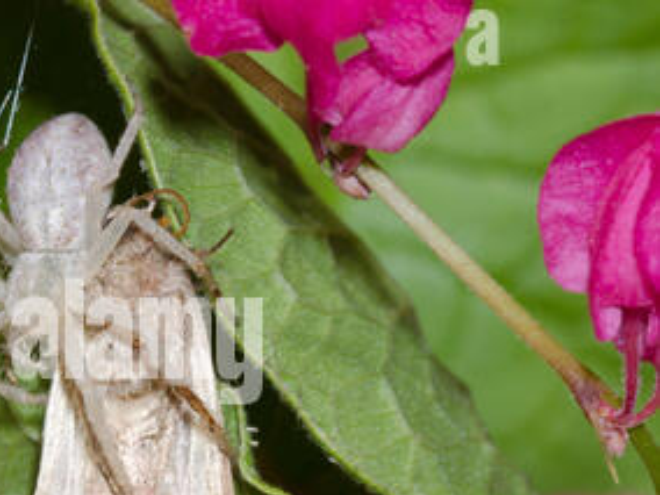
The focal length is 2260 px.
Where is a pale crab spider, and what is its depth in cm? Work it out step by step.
Pixel: (45, 256)
Edge pixels: (26, 400), (63, 117)
Span in pixels = sqrt((63 - 26)**2 + (400 - 117)**2) = 285 px
Physical span ~ 1.1 cm
Depth = focal length * physical span / span in pixels = 2260 * 1.1 / 285 = 8.7 cm
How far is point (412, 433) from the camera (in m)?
0.090
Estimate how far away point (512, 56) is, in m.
0.109
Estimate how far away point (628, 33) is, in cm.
10.9
